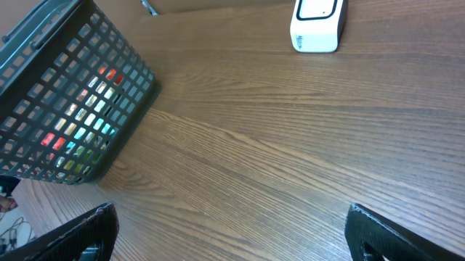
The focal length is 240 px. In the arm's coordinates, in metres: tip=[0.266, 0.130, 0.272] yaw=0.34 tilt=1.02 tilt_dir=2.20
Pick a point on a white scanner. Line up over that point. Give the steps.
White scanner: at (318, 17)
Where the gripper would land: (319, 252)
Offset right in the picture ≈ 0.073 m
Offset up in the picture ≈ 0.379 m
Picture right, in the arm's axes = (cos(yaw), sin(yaw)) = (cos(0.34), sin(0.34)) = (0.943, 0.333)
Picture up, in the arm's axes = (-sin(yaw), cos(yaw)) = (-0.333, 0.943)
Move = offset right × picture right + offset up × picture up = 0.073 × (0.943, 0.333) + 0.379 × (-0.333, 0.943) = (-0.057, 0.382) m
Target = tip + move = (0.266, 0.130) + (-0.057, 0.382) = (0.209, 0.512) m
Distance to move = √((-0.057)² + 0.382²) = 0.386 m
Already lined up (within 0.02 m)? 0.386 ≥ 0.02, so no
